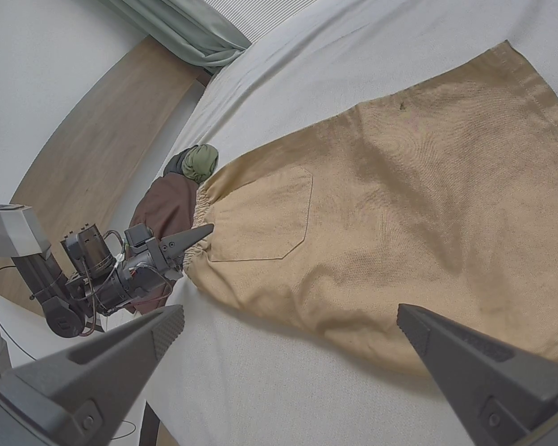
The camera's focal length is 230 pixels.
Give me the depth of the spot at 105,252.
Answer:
Approximately 27.0 cm.
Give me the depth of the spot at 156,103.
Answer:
Approximately 99.4 cm.
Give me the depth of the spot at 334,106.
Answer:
Approximately 30.9 cm.
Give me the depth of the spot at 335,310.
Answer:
Approximately 16.2 cm.
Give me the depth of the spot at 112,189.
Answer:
Approximately 84.0 cm.
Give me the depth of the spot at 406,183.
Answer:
Approximately 17.7 cm.
